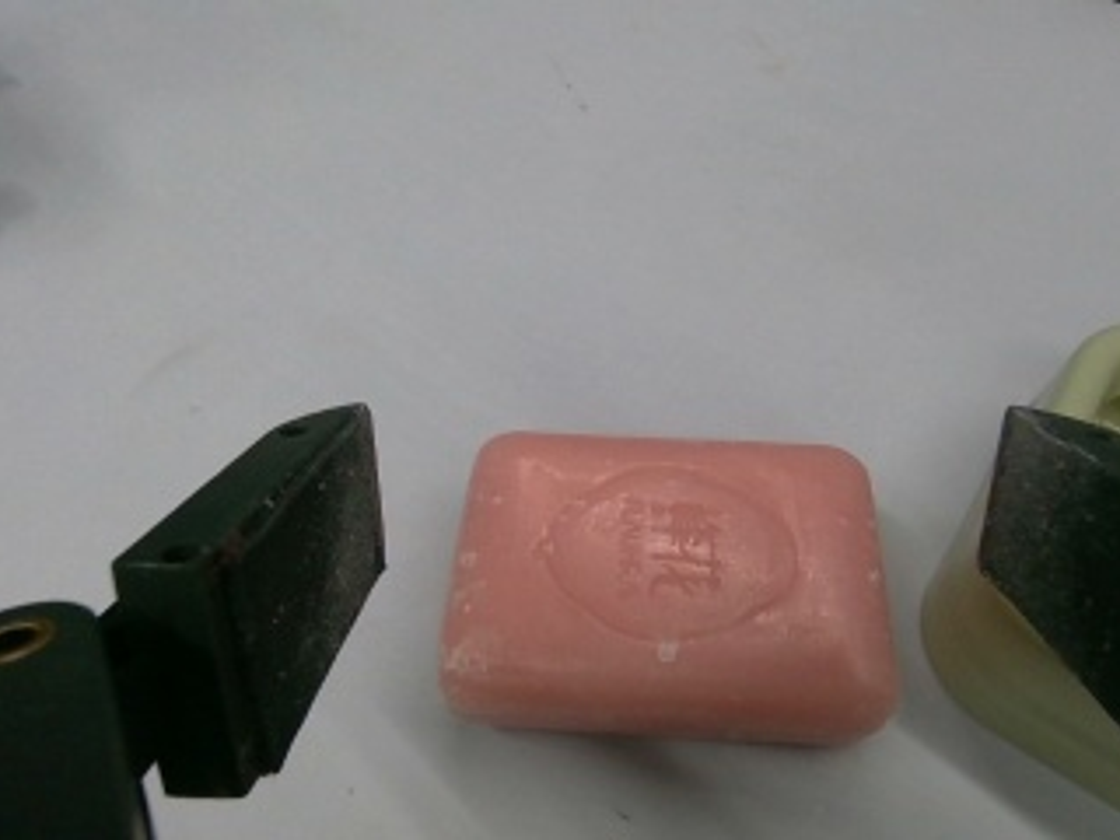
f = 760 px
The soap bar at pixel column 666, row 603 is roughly 5 cm across.
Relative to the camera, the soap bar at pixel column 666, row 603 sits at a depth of 13 cm.
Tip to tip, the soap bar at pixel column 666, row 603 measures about 7 cm.
